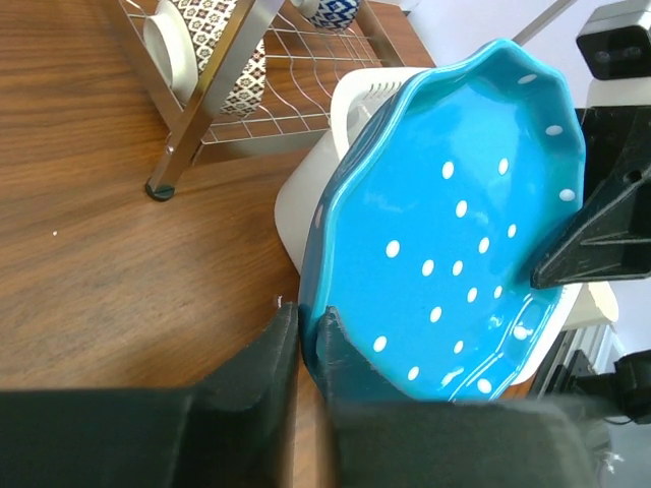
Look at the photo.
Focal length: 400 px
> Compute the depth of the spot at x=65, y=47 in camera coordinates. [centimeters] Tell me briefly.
Measured from the camera, the spot at x=65, y=47 is 34.4 cm away.
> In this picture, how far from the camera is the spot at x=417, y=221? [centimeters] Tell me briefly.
Measured from the camera, the spot at x=417, y=221 is 17.7 cm away.
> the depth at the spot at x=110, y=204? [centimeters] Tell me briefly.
The distance from the camera to the spot at x=110, y=204 is 31.6 cm.
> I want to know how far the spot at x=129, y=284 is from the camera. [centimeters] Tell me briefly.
The depth of the spot at x=129, y=284 is 30.2 cm.
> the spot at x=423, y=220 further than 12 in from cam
No.
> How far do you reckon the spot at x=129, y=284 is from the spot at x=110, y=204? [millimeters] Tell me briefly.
The distance from the spot at x=129, y=284 to the spot at x=110, y=204 is 68 mm.
